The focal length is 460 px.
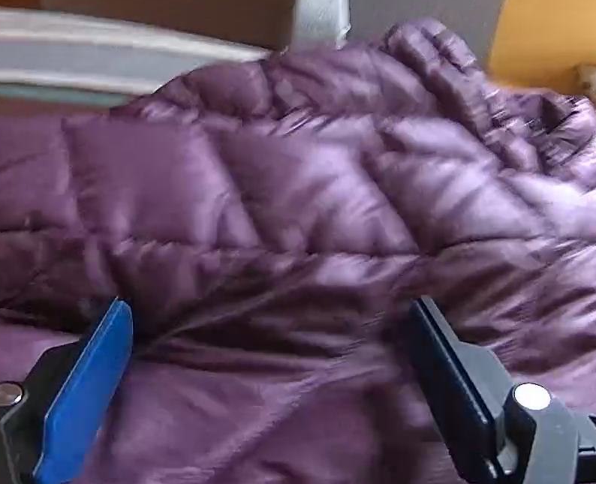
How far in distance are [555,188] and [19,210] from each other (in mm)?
228

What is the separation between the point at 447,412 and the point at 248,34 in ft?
4.496

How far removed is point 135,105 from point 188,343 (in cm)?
11.1

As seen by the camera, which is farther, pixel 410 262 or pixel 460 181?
pixel 460 181

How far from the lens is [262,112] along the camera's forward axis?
7.67 inches

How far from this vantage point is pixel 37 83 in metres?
0.240

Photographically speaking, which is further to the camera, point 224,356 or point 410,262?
point 410,262

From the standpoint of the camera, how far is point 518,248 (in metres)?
0.167

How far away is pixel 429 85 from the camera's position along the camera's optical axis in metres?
0.229

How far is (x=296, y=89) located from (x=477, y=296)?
4.79 inches

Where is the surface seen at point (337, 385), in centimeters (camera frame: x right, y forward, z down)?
(1.2, 13.3, 4.3)

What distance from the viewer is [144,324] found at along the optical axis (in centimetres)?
13.3

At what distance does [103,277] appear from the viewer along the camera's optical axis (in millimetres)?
131

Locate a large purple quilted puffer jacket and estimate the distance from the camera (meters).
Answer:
(302,211), 0.166 meters

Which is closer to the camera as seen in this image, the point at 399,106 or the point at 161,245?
the point at 161,245

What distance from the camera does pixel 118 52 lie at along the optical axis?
0.281 meters

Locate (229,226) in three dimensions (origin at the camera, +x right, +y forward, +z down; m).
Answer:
(-0.023, 0.154, -0.005)

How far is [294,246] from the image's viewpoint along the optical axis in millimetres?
155
